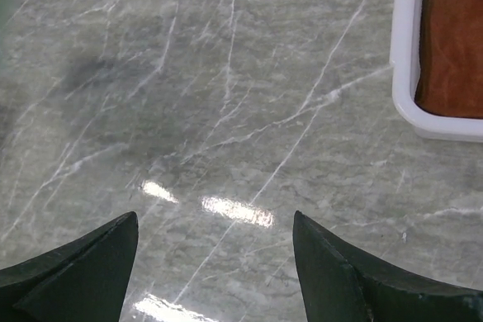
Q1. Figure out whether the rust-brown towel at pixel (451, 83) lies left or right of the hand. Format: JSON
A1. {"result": "right"}

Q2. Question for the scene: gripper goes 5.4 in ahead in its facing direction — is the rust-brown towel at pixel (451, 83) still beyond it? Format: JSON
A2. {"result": true}

